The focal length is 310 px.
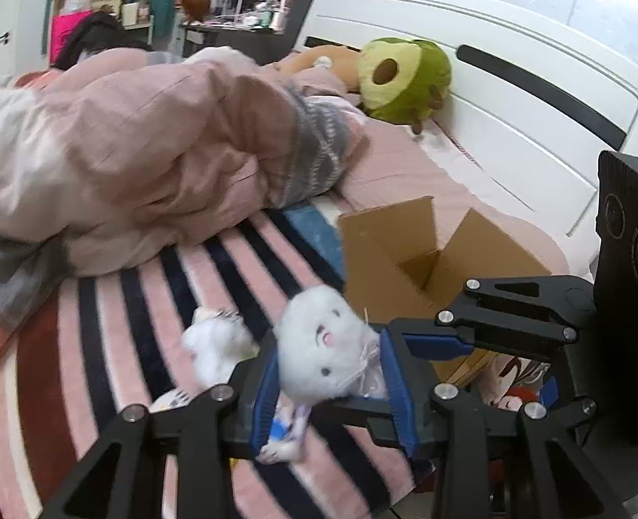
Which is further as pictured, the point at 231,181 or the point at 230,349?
the point at 231,181

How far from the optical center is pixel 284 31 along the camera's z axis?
1178mm

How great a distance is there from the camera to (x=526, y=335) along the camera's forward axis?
109 mm

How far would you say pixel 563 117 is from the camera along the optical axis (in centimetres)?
48.9

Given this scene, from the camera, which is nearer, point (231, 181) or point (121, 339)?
point (121, 339)

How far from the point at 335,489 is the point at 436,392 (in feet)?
0.80

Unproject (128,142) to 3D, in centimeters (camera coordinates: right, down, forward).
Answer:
(-22.0, -13.3, 28.3)

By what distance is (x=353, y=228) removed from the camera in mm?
290

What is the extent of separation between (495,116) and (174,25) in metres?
2.68

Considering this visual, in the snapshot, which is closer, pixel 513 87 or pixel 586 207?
pixel 586 207

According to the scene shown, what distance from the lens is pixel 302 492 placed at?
228 mm

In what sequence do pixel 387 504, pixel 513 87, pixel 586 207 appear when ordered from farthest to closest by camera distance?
pixel 513 87 > pixel 586 207 > pixel 387 504

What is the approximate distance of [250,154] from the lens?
0.47m

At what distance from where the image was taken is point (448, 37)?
67.0 centimetres

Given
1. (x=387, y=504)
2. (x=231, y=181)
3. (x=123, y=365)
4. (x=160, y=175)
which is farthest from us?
(x=231, y=181)

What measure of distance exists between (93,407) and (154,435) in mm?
270

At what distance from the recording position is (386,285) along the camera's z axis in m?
0.24

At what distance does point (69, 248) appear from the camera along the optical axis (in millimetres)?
316

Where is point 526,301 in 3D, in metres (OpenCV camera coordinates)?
(0.099, 0.021, 0.121)

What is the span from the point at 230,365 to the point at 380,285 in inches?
6.24

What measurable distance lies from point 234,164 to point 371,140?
1.206 feet

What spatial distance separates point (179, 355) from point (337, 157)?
427 mm

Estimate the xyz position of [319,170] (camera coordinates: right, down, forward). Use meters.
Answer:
(0.000, -0.161, 0.535)
